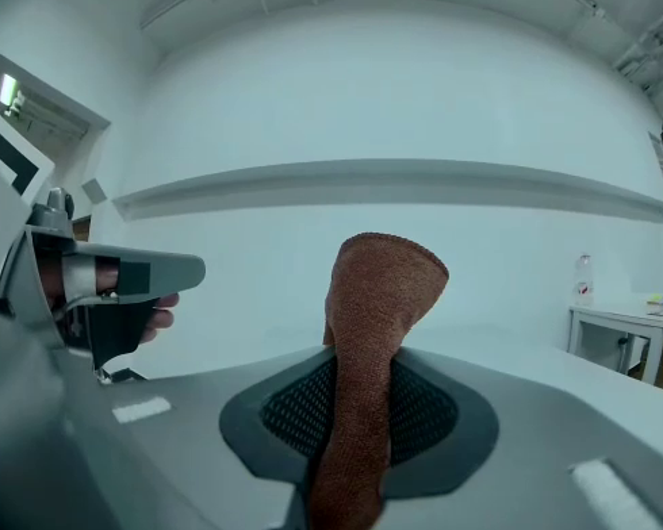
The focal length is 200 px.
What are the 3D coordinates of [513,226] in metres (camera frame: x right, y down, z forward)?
(0.875, -0.177, 0.741)

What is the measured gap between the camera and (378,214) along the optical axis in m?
0.89

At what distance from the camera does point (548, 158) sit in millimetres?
562

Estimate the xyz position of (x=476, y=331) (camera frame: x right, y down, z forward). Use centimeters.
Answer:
(63.2, 31.4, 75.0)

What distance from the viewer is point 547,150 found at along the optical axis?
1.842ft

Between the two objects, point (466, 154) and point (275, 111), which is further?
point (275, 111)

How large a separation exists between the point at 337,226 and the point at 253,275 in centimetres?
48.5

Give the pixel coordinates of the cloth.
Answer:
[372, 314]

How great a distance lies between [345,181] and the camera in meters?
0.93

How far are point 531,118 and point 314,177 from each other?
46.49 inches

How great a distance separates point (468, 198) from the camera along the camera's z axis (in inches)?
31.27

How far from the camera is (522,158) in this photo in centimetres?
60.0

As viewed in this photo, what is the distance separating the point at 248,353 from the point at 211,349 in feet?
0.84

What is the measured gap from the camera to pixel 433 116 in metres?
0.70

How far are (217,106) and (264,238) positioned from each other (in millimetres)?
867

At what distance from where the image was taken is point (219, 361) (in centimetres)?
107.5

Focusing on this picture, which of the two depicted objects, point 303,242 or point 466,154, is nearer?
point 466,154
